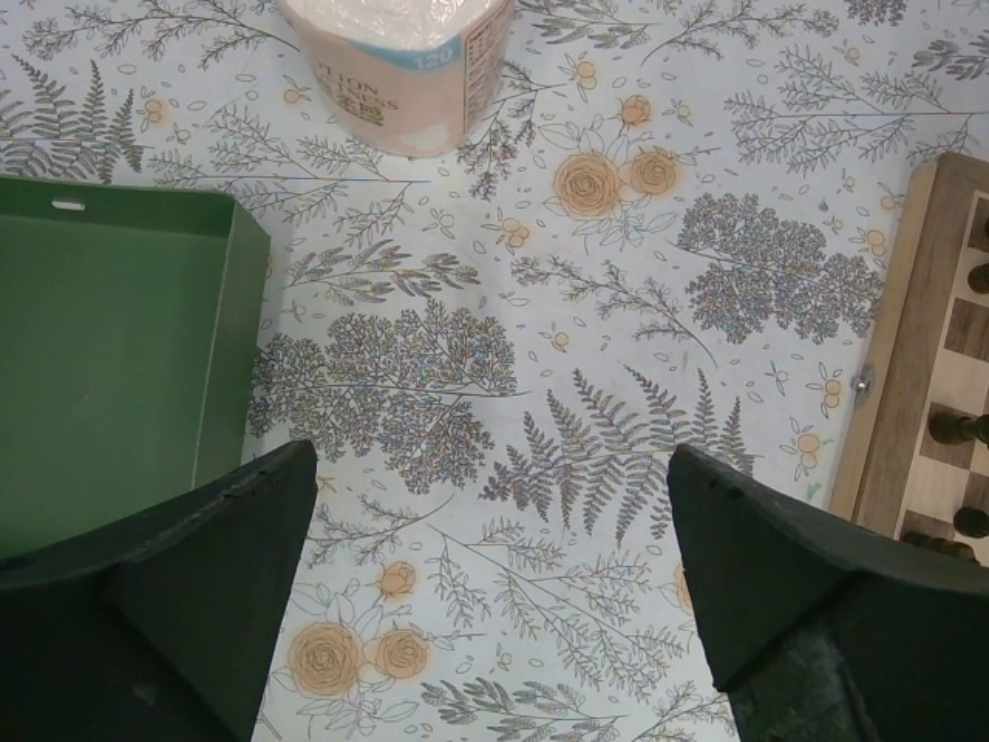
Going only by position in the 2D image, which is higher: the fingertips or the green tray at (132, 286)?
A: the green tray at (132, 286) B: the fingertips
A: the green tray at (132, 286)
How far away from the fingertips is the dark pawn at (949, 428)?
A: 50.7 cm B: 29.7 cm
B: 29.7 cm
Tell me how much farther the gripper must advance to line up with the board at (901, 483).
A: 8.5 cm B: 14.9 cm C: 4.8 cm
A: 8.5 cm
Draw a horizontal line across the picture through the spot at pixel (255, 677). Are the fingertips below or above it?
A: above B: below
A: above
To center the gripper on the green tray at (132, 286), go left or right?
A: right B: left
B: left
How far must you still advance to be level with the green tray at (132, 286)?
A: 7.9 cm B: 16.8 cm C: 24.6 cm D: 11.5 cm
B: 16.8 cm
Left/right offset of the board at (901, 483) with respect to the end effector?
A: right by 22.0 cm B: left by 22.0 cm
A: right by 22.0 cm
